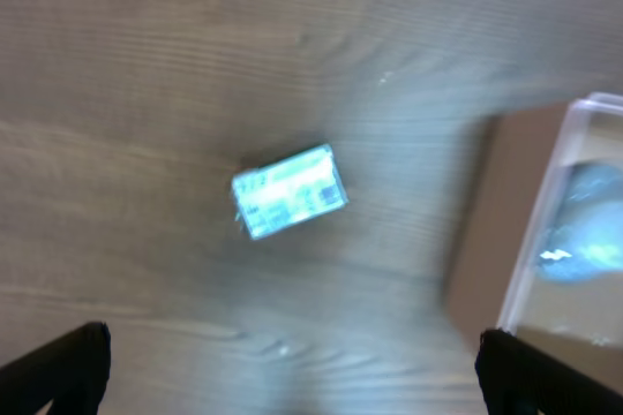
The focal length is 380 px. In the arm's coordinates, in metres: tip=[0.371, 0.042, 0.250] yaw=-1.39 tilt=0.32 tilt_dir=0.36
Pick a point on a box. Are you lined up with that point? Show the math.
Box: pixel (591, 321)
Where the gripper would land: (310, 210)
Error right in the picture ≈ 0.263 m
Error up in the picture ≈ -0.102 m
Picture right, in the arm's axes = (cos(yaw), sin(yaw)) = (cos(-1.39), sin(-1.39)) = (0.180, -0.984)
Picture up, in the arm's axes = (-sin(yaw), cos(yaw)) = (0.984, 0.180)
Move = error right × picture right + error up × picture up = 0.263 × (0.180, -0.984) + (-0.102) × (0.984, 0.180) = (-0.053, -0.277) m
New position = tip + move = (0.371, 0.042) + (-0.053, -0.277) = (0.318, -0.235) m
Distance to move = √((-0.053)² + (-0.277)²) = 0.282 m
Lined up (within 0.02 m)? 0.282 ≥ 0.02, so no
